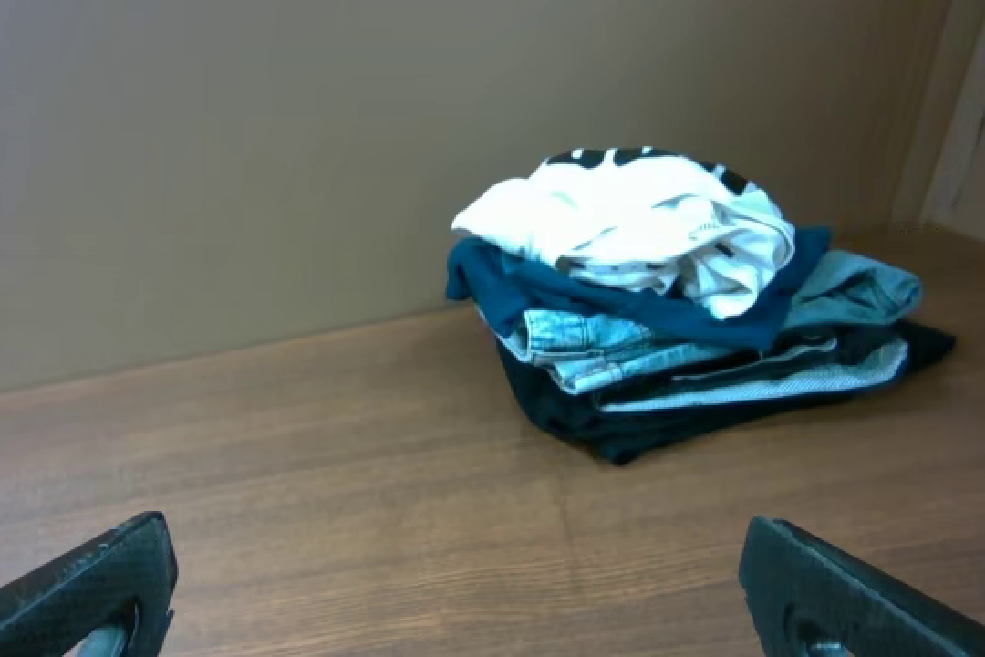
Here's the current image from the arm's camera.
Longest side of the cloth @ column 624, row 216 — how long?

20.8 cm.

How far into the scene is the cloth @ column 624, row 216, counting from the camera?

40.5 cm.

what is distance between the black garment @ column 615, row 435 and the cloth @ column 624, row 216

14.8 cm.

